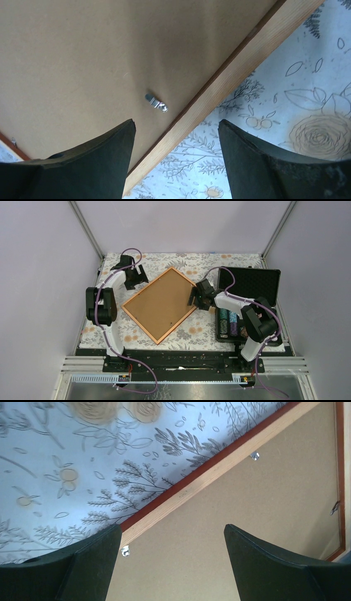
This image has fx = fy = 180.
Is the rail located at (231, 79) less than 0.04 meters from the gripper's fingertips?
=> no
